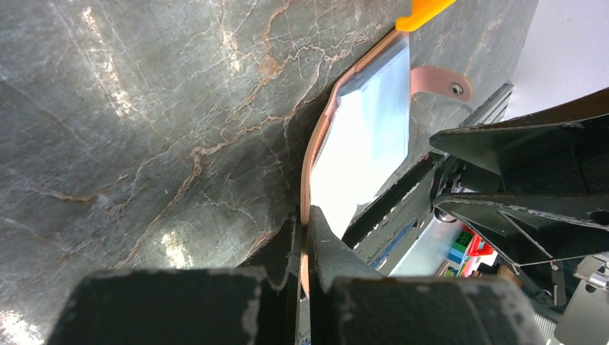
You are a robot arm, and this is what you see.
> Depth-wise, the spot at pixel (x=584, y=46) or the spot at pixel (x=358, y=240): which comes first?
The spot at pixel (x=358, y=240)
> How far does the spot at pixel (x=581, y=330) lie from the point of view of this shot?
About 0.900 m
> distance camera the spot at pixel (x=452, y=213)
About 0.198 m
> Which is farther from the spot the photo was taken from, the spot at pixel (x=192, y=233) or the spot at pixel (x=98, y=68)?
The spot at pixel (x=192, y=233)
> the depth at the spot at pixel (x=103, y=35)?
About 0.082 m
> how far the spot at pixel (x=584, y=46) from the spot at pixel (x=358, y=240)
About 0.573 m
